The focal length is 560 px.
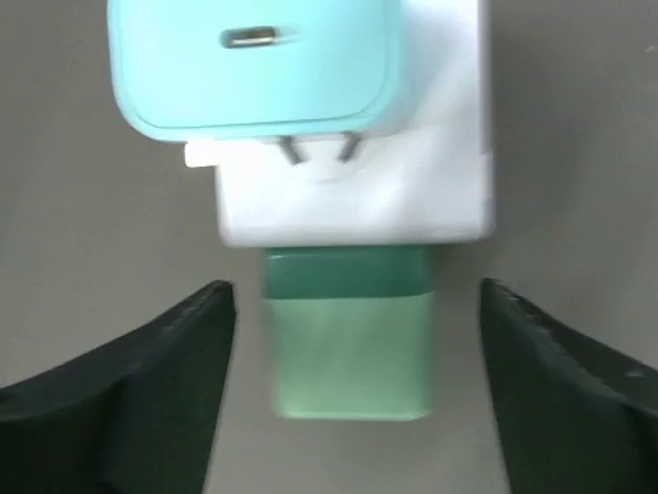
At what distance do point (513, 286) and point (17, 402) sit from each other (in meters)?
0.142

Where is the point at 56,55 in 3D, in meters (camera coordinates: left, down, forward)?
(0.093, -0.066, 0.192)

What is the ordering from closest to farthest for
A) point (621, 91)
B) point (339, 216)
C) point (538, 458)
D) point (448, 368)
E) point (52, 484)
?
point (52, 484) → point (538, 458) → point (339, 216) → point (621, 91) → point (448, 368)

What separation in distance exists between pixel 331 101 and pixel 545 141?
113 millimetres

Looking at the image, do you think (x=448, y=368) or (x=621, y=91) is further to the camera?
(x=448, y=368)

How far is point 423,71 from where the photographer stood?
0.371ft

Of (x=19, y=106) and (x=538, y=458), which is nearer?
(x=538, y=458)

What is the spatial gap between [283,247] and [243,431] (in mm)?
96

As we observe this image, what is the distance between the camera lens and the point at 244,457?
203mm

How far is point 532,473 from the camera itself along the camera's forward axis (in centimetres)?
10.4

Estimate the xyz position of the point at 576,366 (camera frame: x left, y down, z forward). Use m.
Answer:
(-0.039, 0.019, 0.088)

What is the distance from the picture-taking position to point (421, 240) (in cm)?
12.1

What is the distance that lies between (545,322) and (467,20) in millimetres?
62

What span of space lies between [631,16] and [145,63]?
0.473 ft

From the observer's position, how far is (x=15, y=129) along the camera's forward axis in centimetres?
19.9

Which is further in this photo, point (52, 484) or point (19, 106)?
point (19, 106)

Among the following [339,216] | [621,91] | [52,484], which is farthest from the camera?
[621,91]

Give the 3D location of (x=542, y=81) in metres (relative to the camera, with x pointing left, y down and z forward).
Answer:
(-0.064, -0.050, 0.164)

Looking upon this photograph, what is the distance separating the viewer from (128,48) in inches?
3.17

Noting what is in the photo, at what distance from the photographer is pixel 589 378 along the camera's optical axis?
83mm

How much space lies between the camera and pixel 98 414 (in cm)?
7.7

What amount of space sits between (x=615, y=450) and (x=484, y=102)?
0.232 ft

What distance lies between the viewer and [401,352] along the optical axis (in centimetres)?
13.4
